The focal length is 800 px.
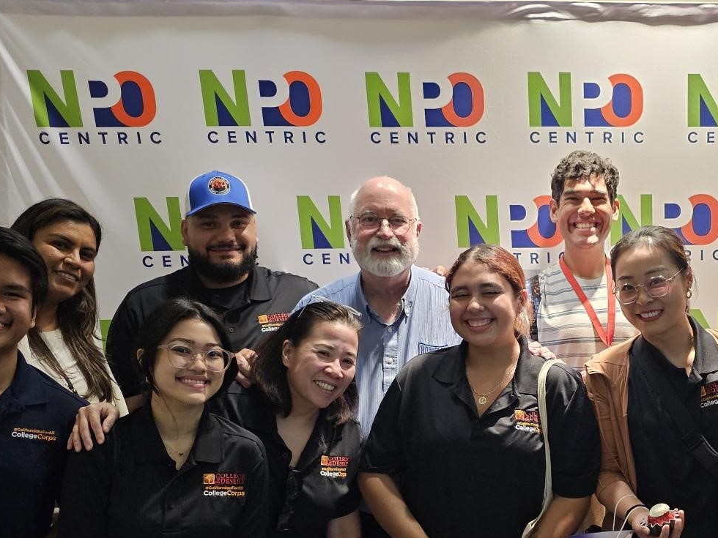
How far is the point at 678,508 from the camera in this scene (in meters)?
1.85

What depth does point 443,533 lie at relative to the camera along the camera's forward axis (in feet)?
6.49

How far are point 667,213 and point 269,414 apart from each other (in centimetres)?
178

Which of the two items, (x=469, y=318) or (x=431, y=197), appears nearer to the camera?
(x=469, y=318)

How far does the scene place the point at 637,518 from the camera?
179cm

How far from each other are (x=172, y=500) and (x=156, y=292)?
92 cm

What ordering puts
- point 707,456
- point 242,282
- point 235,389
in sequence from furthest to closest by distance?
point 242,282, point 235,389, point 707,456

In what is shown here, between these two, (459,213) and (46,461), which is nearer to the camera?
(46,461)

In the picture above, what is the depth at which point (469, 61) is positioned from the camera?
307cm

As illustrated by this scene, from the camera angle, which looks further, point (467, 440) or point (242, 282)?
point (242, 282)

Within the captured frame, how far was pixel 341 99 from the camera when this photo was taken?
10.2 ft

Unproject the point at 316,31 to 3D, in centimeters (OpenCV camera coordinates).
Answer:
(-14, -85, 310)

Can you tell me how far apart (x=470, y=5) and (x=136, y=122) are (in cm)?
128

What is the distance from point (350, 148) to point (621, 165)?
1.03 m

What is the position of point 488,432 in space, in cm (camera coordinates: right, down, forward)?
(32, 41, 194)

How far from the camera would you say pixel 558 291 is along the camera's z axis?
2.64 m

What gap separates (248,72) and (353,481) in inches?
65.0

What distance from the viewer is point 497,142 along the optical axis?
10.0ft

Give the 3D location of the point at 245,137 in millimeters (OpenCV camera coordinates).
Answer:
(-398, -468, 3108)

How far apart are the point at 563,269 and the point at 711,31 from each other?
1.15 meters

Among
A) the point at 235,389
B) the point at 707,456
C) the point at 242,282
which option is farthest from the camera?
the point at 242,282

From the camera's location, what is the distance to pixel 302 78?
3.10 metres

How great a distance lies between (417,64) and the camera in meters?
3.09
